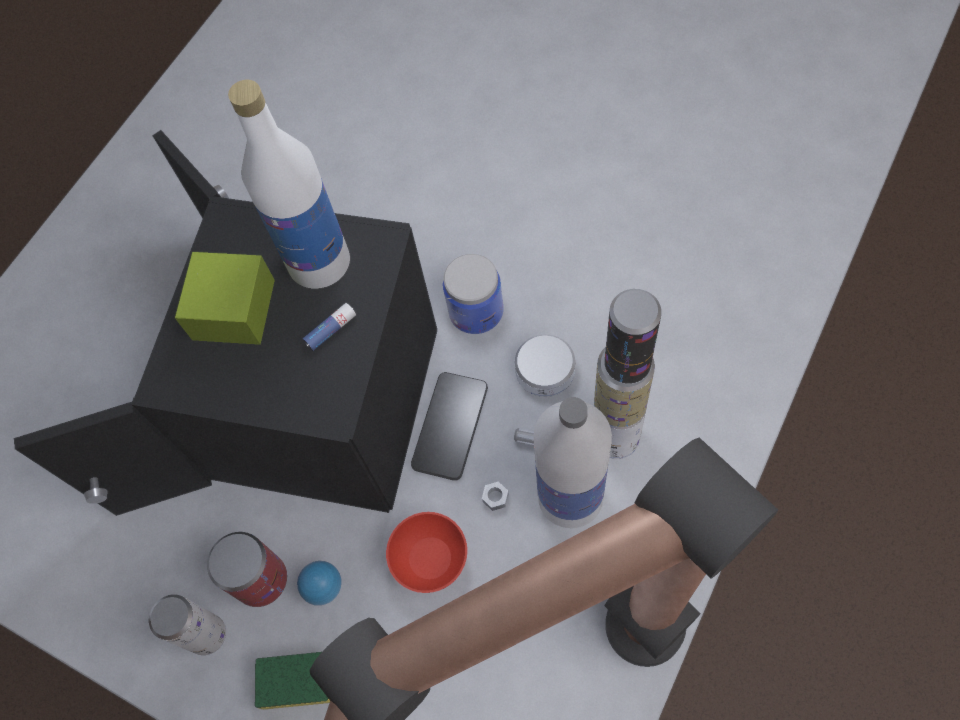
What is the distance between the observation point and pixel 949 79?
2449mm

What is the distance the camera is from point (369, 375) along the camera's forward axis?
3.562 ft

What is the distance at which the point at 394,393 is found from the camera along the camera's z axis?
1213 mm

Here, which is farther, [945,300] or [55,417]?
[945,300]

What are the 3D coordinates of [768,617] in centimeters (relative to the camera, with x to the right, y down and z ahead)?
(57.8, 51.6, 192.7)

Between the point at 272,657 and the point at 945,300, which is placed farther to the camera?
the point at 945,300

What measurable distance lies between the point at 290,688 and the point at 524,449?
1.418 feet

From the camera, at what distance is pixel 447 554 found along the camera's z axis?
1.270 m

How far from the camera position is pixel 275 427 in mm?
1067

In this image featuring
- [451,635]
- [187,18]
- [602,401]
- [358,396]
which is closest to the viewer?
[451,635]

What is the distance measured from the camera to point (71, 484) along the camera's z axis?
3.943 feet

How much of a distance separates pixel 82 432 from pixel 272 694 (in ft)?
1.296

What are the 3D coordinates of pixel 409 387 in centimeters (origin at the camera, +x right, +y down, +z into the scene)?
(-9.5, 3.7, 129.2)

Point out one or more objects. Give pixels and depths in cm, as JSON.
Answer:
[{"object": "bottle", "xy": [571, 462], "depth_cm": 105.7}, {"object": "can", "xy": [545, 365], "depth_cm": 134.1}]

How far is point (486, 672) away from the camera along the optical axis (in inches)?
47.54

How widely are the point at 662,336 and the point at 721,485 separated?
2.215 ft

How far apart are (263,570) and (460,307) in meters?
0.437

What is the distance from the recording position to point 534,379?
4.374 ft
